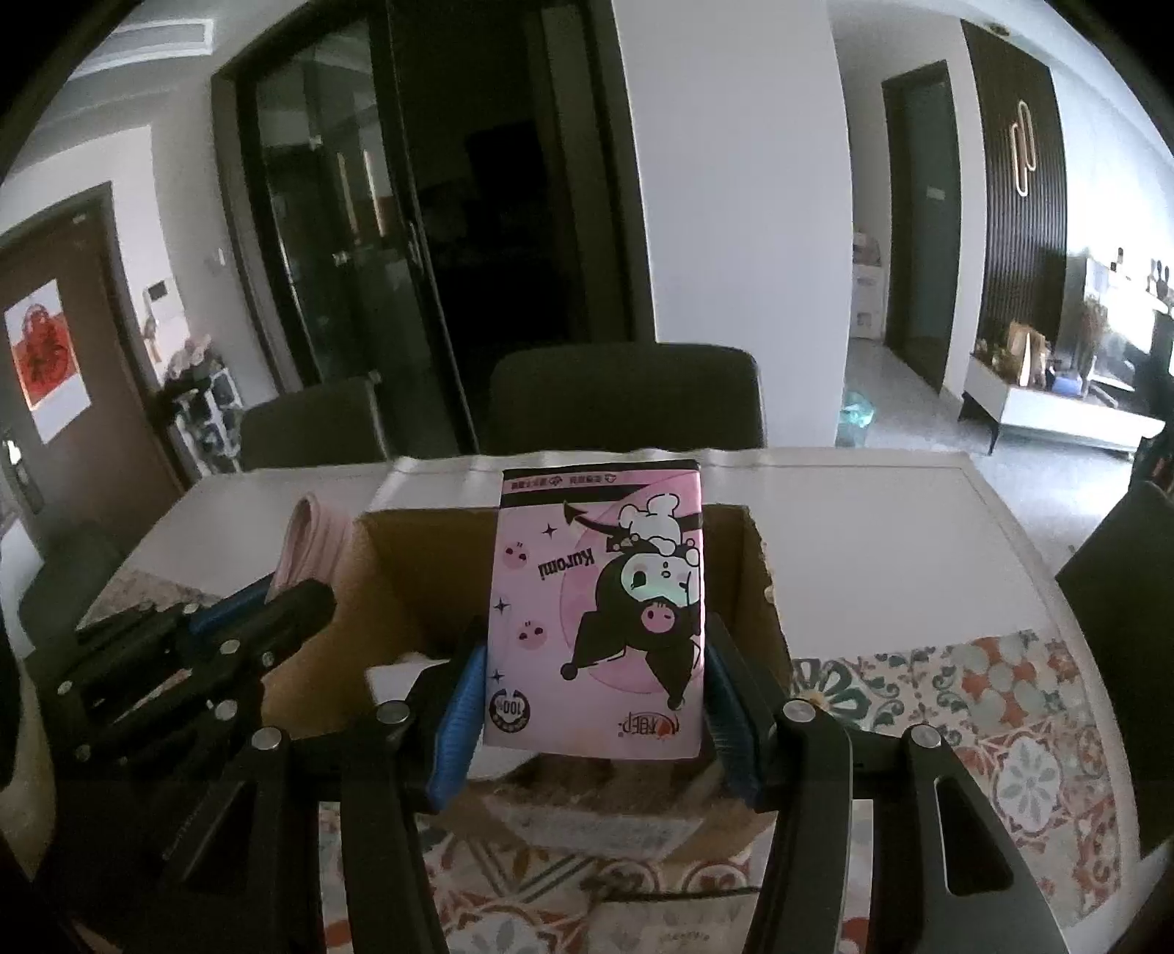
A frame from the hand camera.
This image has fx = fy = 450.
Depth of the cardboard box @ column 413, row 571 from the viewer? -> 276 millimetres
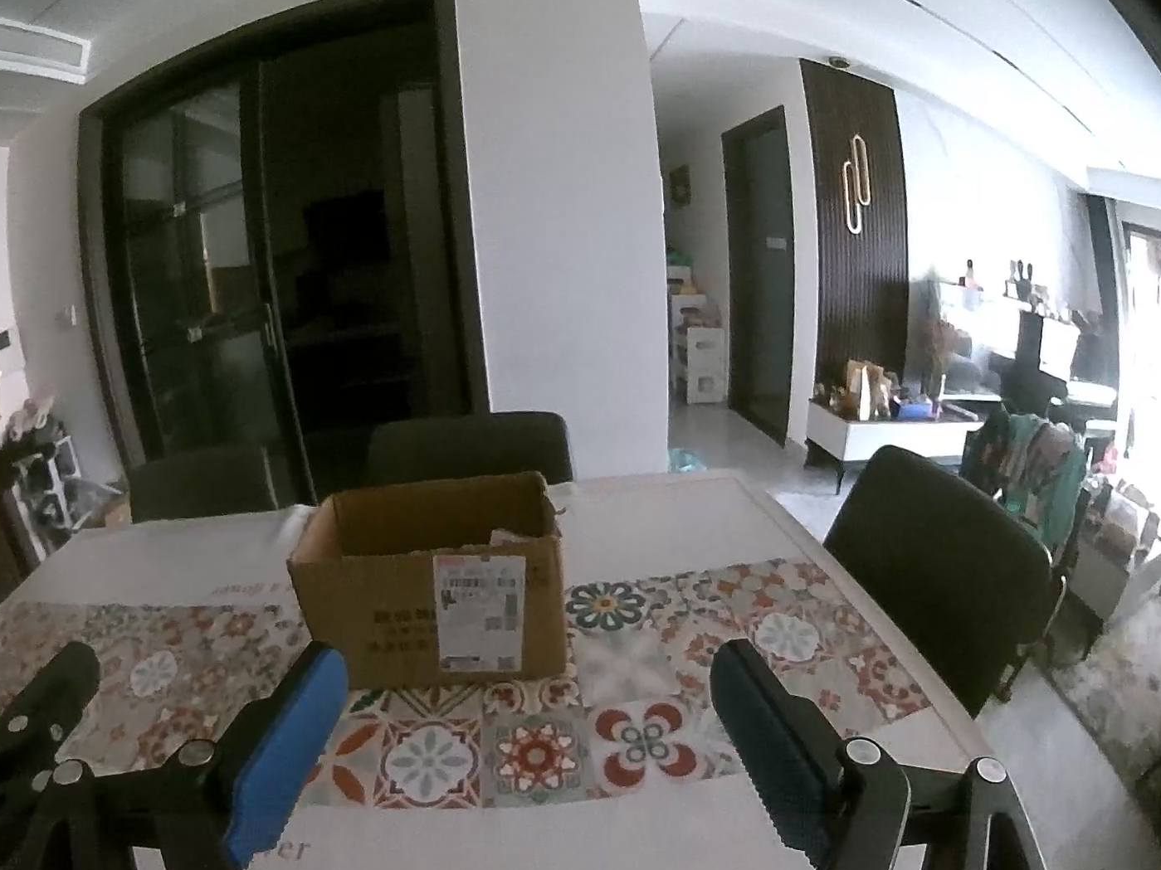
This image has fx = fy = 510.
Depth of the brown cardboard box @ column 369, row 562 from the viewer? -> 399 millimetres
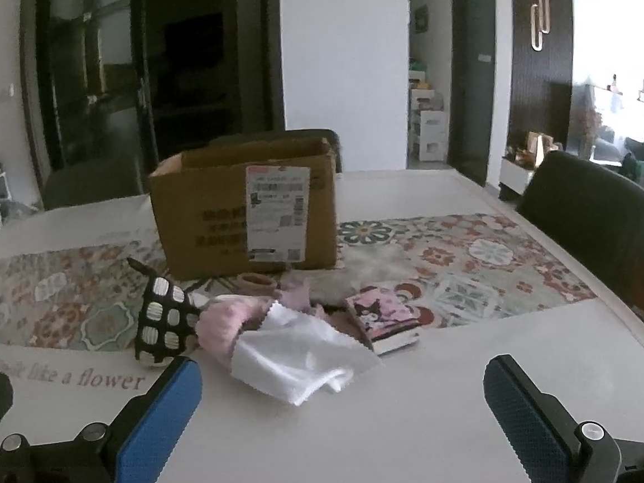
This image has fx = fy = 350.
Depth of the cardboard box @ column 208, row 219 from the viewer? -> 403 millimetres
